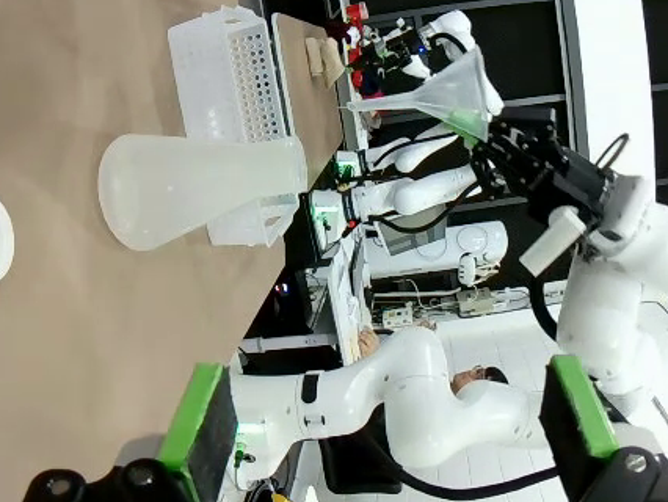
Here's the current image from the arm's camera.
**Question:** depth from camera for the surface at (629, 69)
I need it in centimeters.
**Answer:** 387.2

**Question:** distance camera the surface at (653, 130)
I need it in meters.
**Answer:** 4.058

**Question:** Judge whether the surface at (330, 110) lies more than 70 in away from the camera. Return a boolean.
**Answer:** True

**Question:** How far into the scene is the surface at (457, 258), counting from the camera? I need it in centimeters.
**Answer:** 353.9

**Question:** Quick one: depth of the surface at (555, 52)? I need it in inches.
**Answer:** 159.8

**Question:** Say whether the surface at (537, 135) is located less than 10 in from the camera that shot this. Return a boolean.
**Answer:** False

